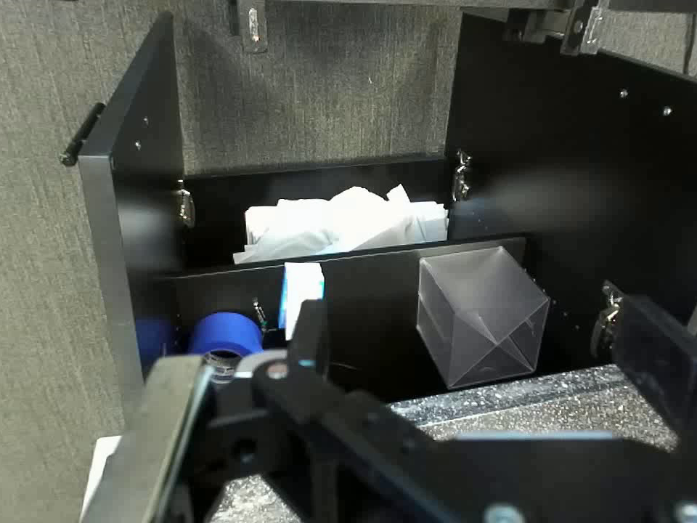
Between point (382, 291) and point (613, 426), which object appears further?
point (382, 291)

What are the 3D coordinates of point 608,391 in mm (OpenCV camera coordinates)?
(258, 130, 515)

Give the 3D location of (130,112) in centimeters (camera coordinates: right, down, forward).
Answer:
(-17.8, -12.2, 44.8)

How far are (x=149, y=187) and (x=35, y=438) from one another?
127.9 cm

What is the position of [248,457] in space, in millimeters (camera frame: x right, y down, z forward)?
(-21, 42, 116)

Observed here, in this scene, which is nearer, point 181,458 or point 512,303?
point 181,458

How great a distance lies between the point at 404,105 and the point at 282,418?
113.4cm

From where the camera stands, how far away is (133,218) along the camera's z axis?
1.407ft

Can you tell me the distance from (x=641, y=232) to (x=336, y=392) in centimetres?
60.2

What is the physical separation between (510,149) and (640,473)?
33.93 inches

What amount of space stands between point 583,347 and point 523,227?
0.223 m

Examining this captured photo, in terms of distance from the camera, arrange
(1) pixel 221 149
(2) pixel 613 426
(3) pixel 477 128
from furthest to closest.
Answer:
(1) pixel 221 149 → (3) pixel 477 128 → (2) pixel 613 426

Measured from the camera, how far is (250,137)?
115.3 centimetres

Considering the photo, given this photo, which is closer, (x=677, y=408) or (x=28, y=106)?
(x=677, y=408)

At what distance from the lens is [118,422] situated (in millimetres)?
1518

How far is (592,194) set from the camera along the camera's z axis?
679 mm

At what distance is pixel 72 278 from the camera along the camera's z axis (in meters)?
1.282

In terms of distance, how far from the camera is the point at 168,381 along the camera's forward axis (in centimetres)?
10.9

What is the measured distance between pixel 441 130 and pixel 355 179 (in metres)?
0.260

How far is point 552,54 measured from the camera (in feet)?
2.461

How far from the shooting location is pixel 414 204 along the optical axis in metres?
1.123

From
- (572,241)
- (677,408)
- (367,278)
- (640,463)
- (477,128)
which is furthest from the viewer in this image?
(477,128)

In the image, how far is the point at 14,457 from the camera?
4.966 ft
